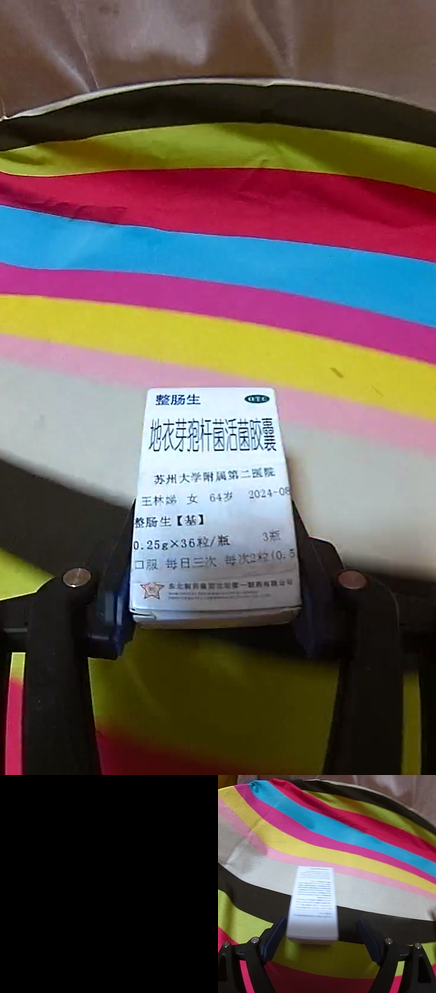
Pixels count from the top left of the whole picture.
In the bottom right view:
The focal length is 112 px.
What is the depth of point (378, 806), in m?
0.216
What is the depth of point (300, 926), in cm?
8.8
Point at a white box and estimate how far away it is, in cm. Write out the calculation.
Location: (313, 905)
Edge pixels: (290, 904), (337, 906)
Size in pixels = sqrt((337 - 290)^2 + (906 - 904)^2) = 47 px
Actual size: about 4.3 cm
Distance = focal length * actual size / size in pixels = 112 * 4.3 / 47 = 10.2 cm
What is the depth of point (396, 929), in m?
0.125
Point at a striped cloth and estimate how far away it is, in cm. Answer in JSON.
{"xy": [357, 851], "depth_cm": 22.9}
